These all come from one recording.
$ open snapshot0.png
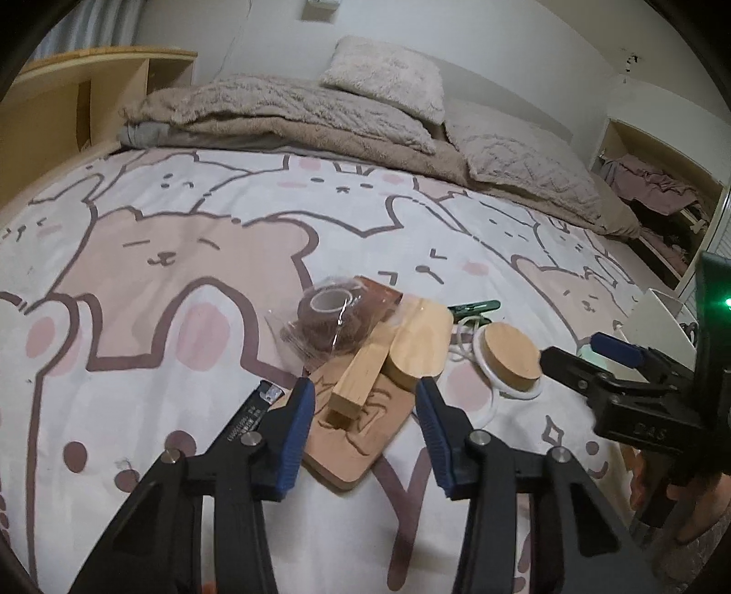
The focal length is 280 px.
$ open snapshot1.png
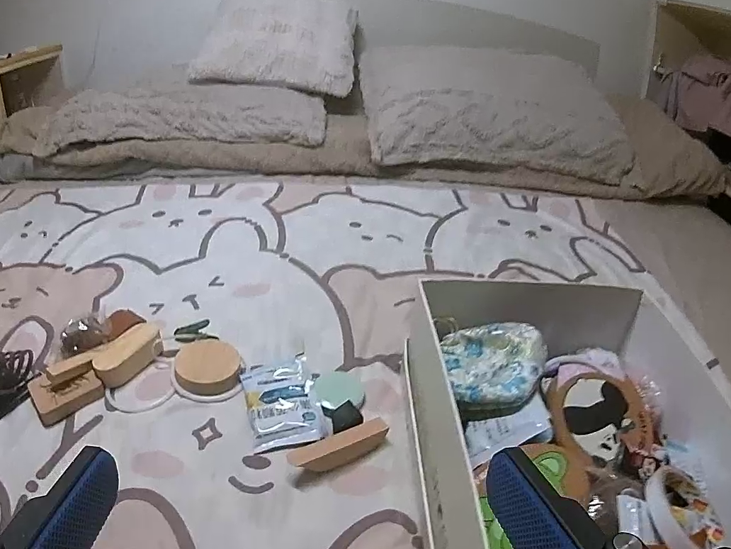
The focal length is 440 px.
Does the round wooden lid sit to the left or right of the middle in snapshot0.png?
Right.
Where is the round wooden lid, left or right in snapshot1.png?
Left.
